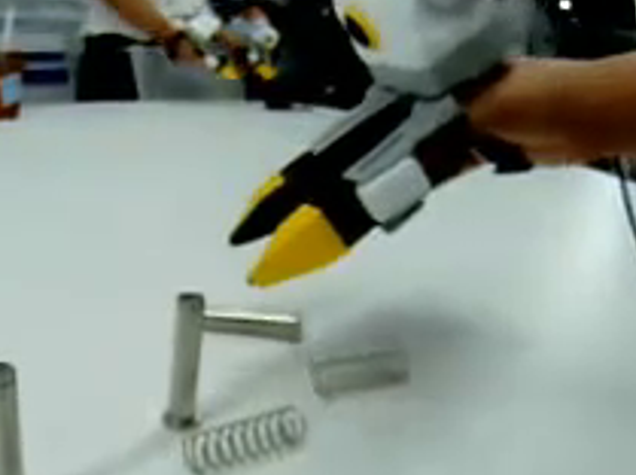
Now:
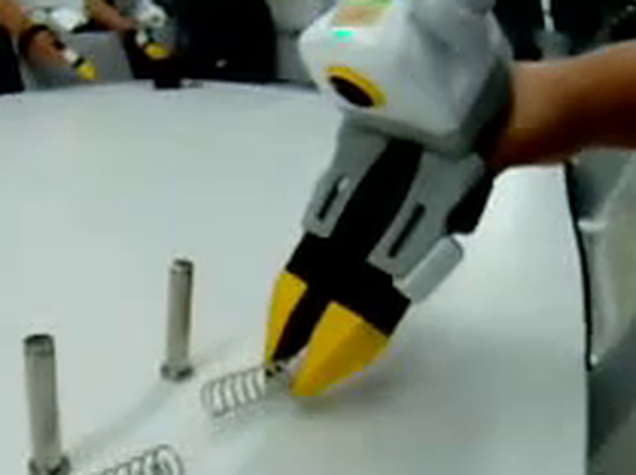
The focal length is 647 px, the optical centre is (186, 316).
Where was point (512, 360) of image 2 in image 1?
[593, 375]
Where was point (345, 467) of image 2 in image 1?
[441, 449]
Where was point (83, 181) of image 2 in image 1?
[201, 186]
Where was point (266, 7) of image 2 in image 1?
hidden
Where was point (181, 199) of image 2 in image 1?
hidden
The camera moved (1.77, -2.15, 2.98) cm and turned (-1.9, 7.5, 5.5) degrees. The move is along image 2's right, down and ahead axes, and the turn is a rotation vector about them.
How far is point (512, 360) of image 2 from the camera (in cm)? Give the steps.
In image 1: (593, 375)
Lens distortion: too large to triangulate
Estimated depth ≈ 35.0 cm
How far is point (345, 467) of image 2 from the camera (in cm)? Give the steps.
In image 1: (441, 449)
Lens distortion: too large to triangulate
Estimated depth ≈ 25.9 cm
